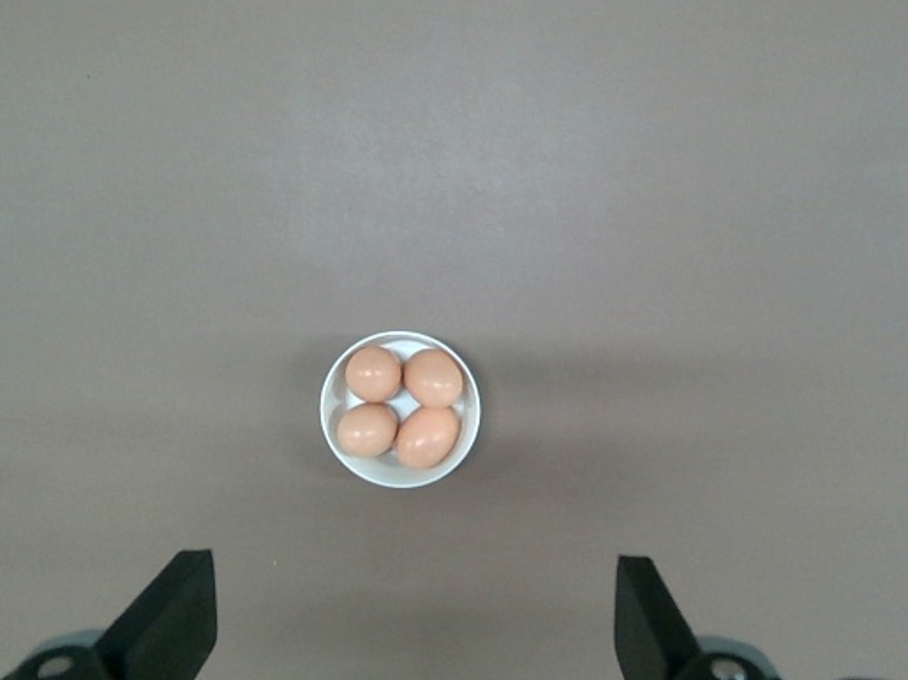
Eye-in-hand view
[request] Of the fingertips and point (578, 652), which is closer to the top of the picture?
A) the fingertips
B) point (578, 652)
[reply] A
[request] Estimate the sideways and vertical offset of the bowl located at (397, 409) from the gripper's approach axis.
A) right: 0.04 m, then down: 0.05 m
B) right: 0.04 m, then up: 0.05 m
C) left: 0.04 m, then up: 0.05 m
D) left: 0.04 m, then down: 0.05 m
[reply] D
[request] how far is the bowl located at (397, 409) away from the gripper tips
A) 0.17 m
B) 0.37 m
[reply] B
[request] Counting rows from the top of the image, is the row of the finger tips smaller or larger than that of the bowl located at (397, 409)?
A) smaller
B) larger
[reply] B
